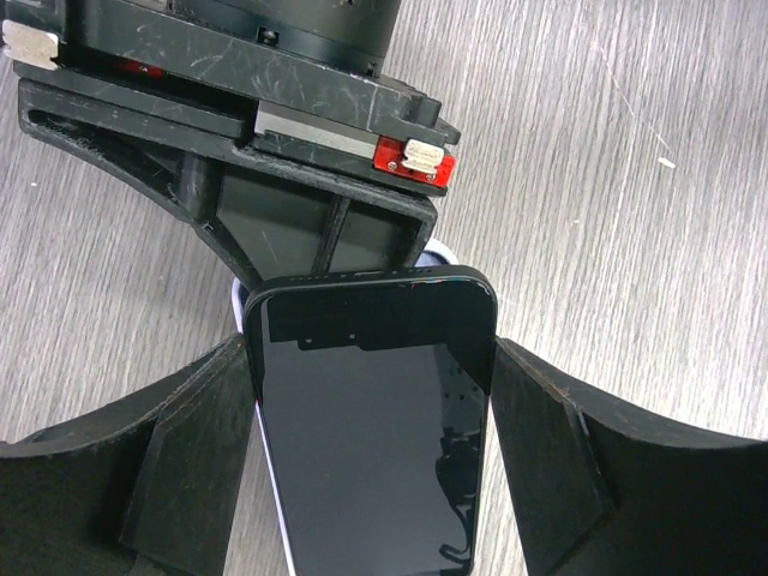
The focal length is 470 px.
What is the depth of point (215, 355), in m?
0.122
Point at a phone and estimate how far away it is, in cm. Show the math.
Location: (372, 365)
Edges: (259, 421), (485, 421)
Size in pixels = 485 - 259 = 226 px
Physical size ≈ 6.9 cm
Distance from the camera = focal length * physical size / size in pixels = 470 * 6.9 / 226 = 14.3 cm
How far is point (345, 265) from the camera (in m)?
0.137
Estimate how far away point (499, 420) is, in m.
0.138
